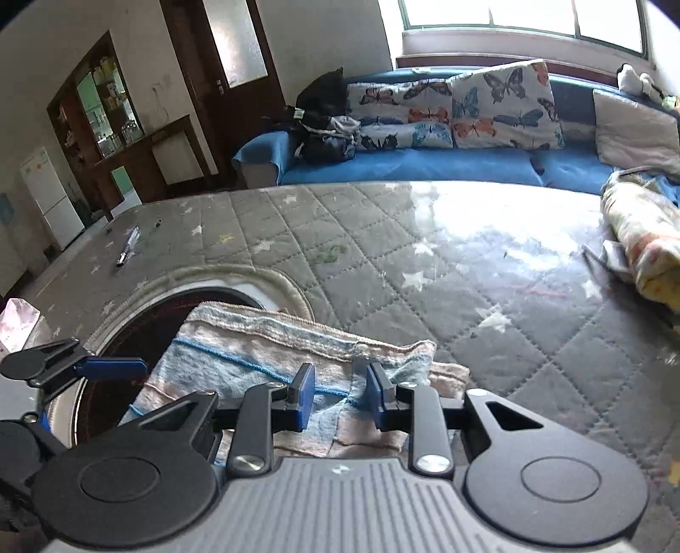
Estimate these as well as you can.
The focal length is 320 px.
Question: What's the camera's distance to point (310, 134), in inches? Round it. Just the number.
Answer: 54

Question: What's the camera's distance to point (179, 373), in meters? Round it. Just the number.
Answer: 0.20

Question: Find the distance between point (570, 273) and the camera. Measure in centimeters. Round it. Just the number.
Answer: 22

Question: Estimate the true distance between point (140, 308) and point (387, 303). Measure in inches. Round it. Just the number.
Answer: 11

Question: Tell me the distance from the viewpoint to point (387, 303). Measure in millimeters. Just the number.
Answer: 245

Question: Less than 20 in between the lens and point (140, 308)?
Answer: yes

